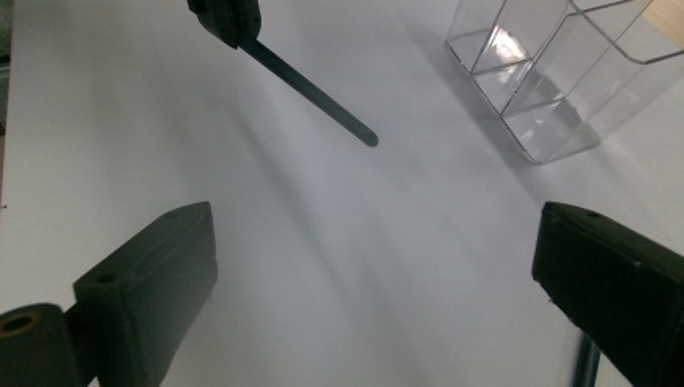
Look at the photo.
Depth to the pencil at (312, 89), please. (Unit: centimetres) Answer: Roughly 14.9 centimeters
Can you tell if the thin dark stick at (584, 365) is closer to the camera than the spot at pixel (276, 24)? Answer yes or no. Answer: Yes
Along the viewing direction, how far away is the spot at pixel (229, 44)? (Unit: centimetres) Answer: Roughly 16.9 centimeters
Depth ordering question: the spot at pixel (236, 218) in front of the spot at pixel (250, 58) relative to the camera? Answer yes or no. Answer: Yes
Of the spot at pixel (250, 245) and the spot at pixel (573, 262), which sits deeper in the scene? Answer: The spot at pixel (250, 245)
